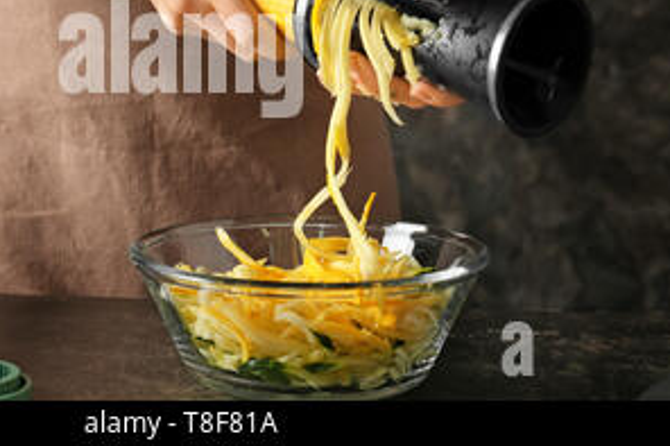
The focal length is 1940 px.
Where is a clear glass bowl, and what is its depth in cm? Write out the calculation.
Location: (306, 315)
Endpoints: (152, 297), (456, 315)
Size in pixels = √((456 - 152)² + (315 - 297)²) = 305 px
Real size ≈ 17.7 cm
Depth = focal length × real size / size in pixels = 1940 × 17.7 / 305 = 112.6 cm
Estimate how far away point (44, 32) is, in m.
1.50
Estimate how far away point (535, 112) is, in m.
1.12
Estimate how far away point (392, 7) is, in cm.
115.7
